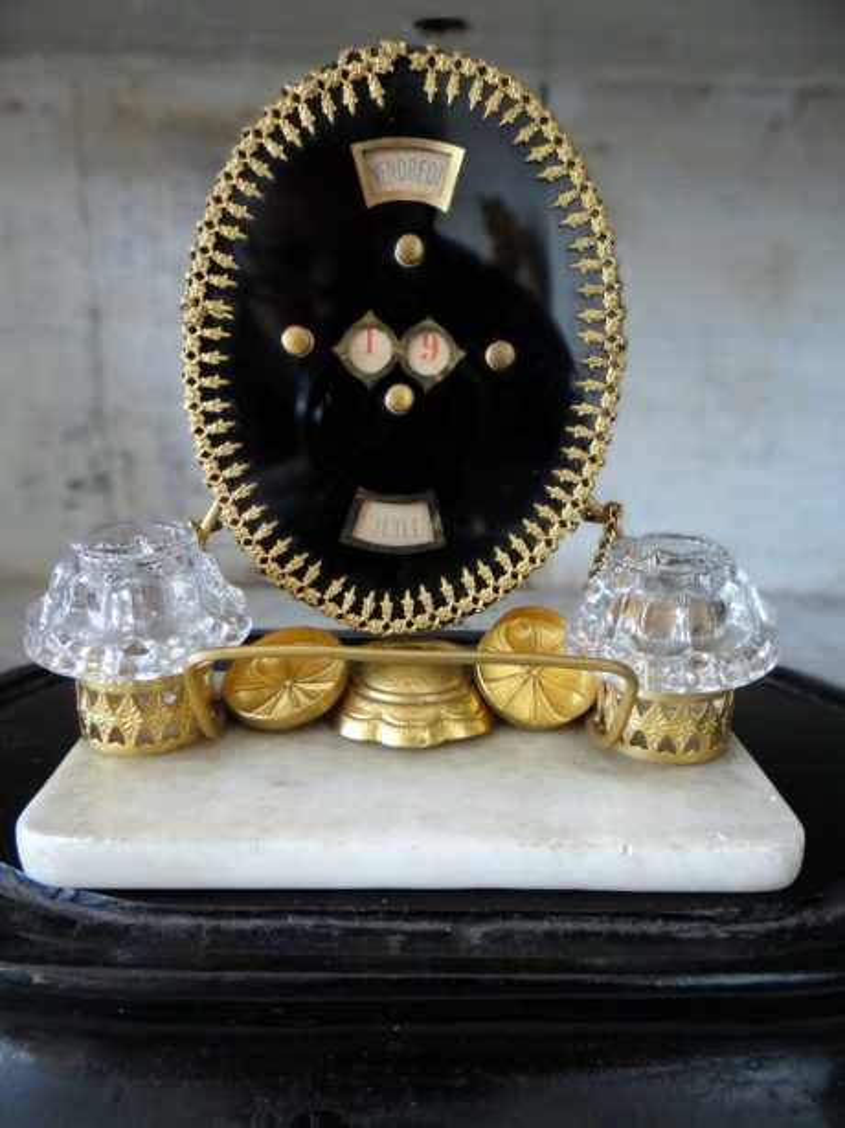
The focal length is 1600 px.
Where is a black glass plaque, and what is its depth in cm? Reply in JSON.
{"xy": [401, 337], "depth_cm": 34.4}
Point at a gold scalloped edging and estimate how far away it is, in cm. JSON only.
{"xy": [217, 313], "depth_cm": 34.1}
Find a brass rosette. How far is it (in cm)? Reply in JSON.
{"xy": [285, 682], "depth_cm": 36.3}
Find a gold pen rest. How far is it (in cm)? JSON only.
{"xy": [405, 662], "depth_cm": 34.7}
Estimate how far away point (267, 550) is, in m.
0.356
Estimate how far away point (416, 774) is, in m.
0.348
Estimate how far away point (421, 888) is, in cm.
32.8
